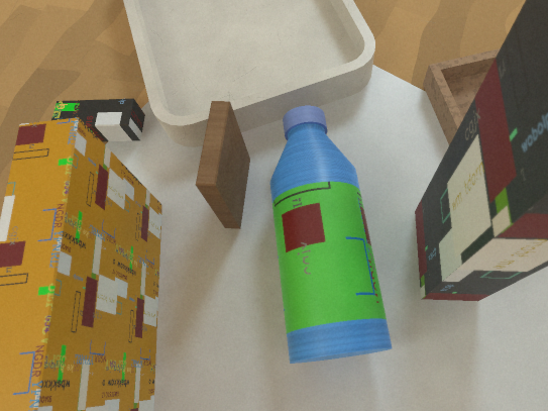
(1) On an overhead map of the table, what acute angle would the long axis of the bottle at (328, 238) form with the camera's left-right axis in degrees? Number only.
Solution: 84
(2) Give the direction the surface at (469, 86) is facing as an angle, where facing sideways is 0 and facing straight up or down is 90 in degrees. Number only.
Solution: 90
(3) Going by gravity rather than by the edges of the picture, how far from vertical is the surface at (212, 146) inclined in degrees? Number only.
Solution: 90
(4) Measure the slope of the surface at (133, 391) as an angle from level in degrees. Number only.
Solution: 90
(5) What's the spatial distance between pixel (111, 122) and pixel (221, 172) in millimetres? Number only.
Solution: 125
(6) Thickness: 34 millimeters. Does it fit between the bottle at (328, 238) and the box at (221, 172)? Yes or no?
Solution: no
